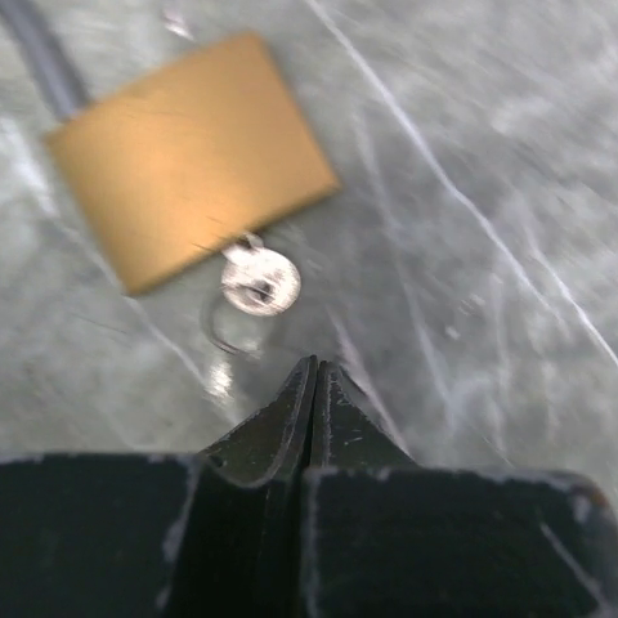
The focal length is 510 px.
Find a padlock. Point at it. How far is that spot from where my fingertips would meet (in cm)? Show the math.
Where the fingertips would meet: at (320, 372), depth ≈ 14.9 cm
Padlock: at (201, 153), depth ≈ 13.4 cm
Forward = object depth − fingertip depth = 13.4 − 14.9 = -1.5 cm
Right of the fingertips ≈ -3.1 cm
Down from the fingertips ≈ -6.0 cm
Total distance = √(forward² + right² + down²) = √((-1.5)² + (-3.1)² + (-6.0)²) = 6.9 cm
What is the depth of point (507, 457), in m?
0.16
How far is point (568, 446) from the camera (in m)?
0.16
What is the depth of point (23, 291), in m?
0.15
